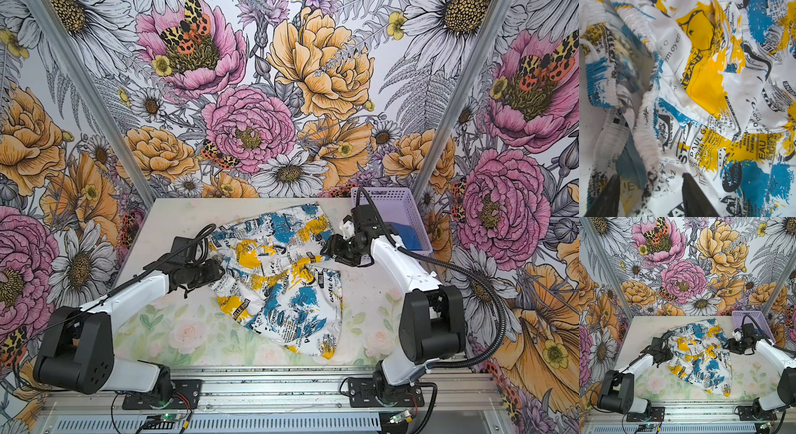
[request] Compute the norm of the vector from the spot at (783, 35) to the spot at (686, 190). (Unit: inches) Round it. Say it as you would aloud.
[reply] Fourteen inches
[request] Can you tell how far the spot at (719, 19) is from the camera (inches)? Round it. Say it as you would aloud.
[reply] Six inches
[request] Estimate depth: the spot at (580, 165). (Unit: inches) Round it. Say it as you would aloud.
[reply] Five inches
